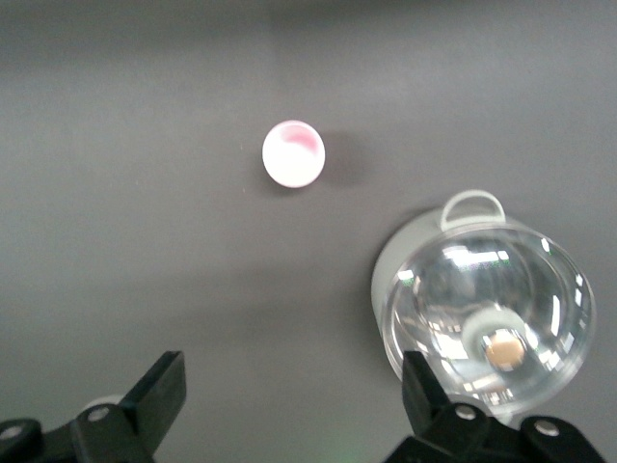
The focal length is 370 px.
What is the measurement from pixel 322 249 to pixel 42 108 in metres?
0.462

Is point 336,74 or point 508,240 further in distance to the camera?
point 336,74

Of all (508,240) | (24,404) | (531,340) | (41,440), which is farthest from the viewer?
(24,404)

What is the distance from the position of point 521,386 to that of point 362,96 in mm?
424

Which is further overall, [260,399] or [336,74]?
[260,399]

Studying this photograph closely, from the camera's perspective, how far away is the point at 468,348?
0.409 m

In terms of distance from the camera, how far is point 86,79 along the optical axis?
0.531 meters

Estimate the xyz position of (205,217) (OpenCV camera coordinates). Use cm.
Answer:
(-15.9, -2.3, 56.4)

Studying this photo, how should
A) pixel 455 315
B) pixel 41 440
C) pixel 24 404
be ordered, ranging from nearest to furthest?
pixel 41 440 < pixel 455 315 < pixel 24 404

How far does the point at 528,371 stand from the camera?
1.507 feet

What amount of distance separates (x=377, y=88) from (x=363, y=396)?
0.479m

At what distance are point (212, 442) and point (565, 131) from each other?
0.741 metres

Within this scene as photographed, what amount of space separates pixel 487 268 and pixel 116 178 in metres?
0.553

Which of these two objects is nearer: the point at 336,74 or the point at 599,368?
the point at 336,74

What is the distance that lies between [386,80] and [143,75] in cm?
34.1

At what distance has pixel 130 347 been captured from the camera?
62.1 cm

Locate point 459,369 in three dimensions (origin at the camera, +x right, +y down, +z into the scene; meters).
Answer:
(0.195, 0.181, 0.489)

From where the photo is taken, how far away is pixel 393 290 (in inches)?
17.40

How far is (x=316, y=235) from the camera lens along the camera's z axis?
0.559m

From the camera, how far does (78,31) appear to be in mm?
518

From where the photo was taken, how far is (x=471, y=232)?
0.415 metres

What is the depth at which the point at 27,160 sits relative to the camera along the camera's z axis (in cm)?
56.3

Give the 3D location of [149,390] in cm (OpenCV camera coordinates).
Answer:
(-5.2, 5.1, 12.0)
